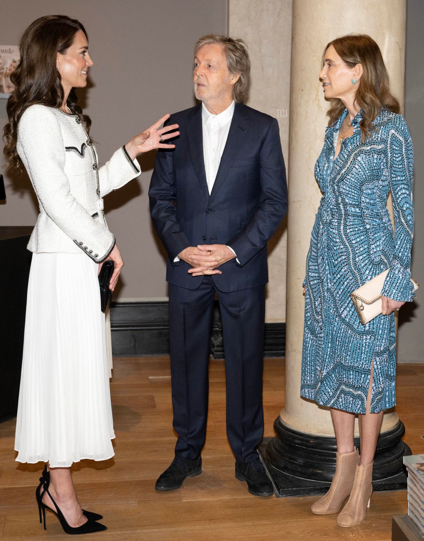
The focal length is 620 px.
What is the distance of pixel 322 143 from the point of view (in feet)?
9.28

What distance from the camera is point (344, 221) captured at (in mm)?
2428

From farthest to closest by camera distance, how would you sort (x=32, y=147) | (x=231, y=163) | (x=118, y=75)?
(x=118, y=75) > (x=231, y=163) > (x=32, y=147)

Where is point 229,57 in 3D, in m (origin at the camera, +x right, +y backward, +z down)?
(0.08, -2.67, -0.92)

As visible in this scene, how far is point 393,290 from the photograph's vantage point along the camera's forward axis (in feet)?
7.63

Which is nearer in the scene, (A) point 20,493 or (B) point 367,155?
(B) point 367,155

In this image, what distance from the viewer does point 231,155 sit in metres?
2.70

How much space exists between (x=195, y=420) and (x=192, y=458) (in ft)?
0.65

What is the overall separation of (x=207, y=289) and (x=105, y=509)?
1.06m

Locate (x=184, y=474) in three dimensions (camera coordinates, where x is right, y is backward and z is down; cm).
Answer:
(-13, -291, 96)

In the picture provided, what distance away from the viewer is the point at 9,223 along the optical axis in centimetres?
479

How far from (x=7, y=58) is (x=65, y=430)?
318cm

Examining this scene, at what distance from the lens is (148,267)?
5.00 metres

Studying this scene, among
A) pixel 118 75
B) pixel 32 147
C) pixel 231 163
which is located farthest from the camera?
pixel 118 75

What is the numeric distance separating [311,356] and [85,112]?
296 cm

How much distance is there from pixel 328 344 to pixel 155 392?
1929mm

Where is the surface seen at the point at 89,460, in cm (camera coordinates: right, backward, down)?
(-62, -318, 97)

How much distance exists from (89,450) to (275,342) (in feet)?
9.24

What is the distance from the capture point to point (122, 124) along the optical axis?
4789 millimetres

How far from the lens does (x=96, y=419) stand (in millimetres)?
2389

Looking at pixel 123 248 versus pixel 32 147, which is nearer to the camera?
pixel 32 147

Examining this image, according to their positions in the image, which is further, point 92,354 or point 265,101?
point 265,101

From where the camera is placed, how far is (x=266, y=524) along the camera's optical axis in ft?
8.43
